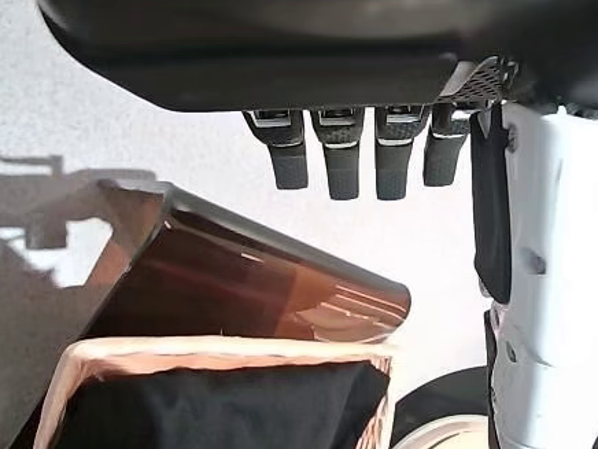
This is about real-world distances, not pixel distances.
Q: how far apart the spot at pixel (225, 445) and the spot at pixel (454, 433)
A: 10.8in
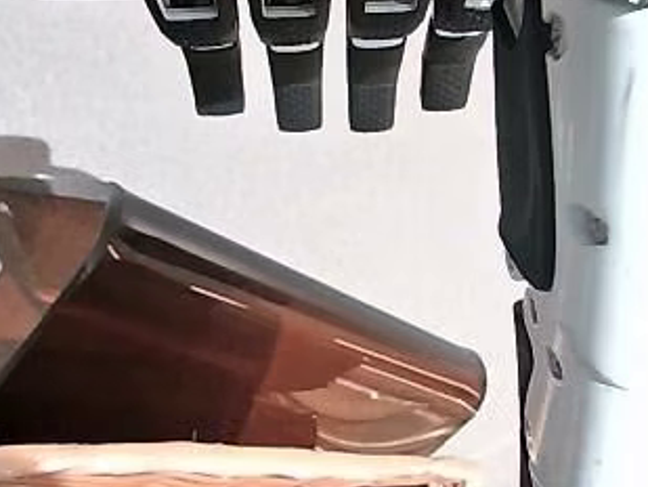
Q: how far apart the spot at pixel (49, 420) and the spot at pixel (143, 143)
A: 14.7in
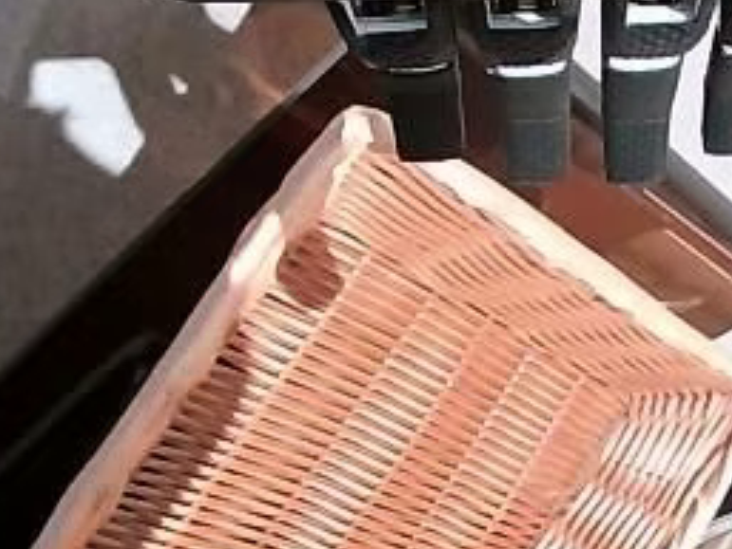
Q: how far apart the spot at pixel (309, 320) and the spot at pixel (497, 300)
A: 2.9in
